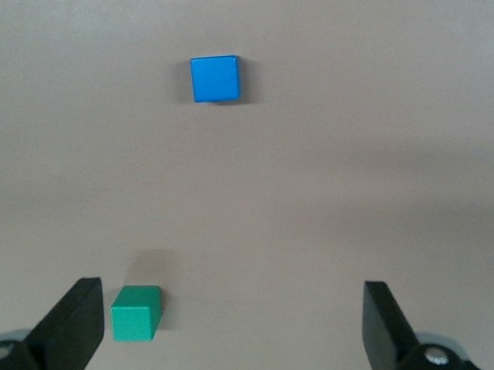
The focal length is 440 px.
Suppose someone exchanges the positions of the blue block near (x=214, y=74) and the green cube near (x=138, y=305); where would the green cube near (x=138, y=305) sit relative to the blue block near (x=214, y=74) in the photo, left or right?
right
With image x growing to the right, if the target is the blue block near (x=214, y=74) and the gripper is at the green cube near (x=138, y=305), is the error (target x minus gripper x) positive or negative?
positive
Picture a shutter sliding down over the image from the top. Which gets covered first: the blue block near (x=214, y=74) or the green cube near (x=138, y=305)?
the blue block
